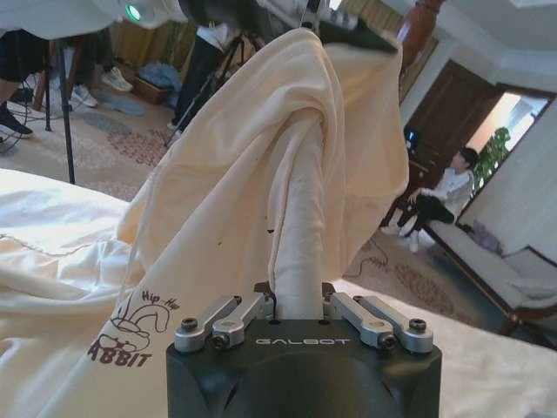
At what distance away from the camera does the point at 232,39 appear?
9.257 ft

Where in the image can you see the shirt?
(287, 157)

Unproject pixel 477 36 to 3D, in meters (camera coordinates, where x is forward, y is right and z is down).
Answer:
(4.160, 2.498, -2.157)

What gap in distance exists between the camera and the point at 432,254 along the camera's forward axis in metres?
3.758

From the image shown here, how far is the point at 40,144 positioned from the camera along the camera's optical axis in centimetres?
191.6

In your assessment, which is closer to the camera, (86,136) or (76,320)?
(76,320)

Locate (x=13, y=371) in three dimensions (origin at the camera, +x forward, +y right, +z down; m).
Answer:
(0.349, -0.270, 0.166)

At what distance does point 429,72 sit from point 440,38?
467 mm

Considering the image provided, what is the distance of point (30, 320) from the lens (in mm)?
402

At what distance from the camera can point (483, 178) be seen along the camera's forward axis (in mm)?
4230

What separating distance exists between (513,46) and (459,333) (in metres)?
4.708

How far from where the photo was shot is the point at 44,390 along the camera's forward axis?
346mm

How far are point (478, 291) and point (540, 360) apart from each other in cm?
277.2

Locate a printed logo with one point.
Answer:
(140, 334)

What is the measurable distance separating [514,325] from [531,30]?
121.26 inches

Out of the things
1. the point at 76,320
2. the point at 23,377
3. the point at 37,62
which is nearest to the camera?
the point at 23,377

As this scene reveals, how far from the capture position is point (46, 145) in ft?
6.356

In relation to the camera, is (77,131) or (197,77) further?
(197,77)

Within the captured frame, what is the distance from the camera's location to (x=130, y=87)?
313.4 centimetres
